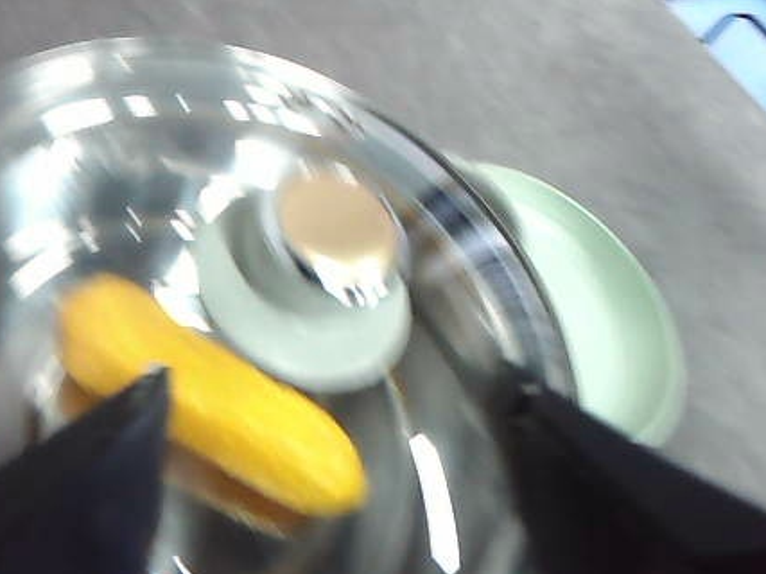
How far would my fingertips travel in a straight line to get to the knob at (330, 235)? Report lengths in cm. 11.1 cm
